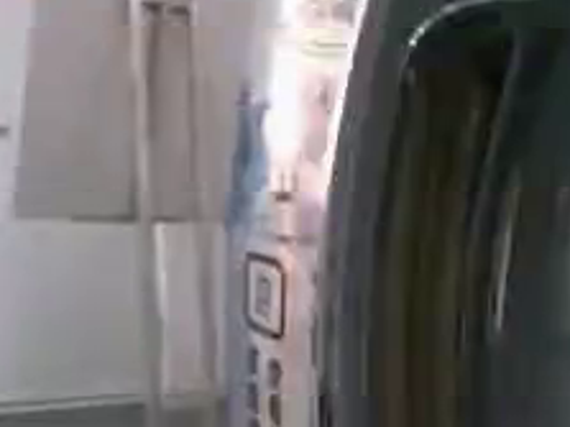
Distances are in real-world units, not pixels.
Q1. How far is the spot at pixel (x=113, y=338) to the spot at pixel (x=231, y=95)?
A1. 1.92 m.

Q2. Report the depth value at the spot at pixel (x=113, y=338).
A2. 3.19 m.

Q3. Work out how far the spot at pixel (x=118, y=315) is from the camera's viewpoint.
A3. 3.21 m.

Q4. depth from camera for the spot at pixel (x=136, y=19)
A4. 1.37 m.

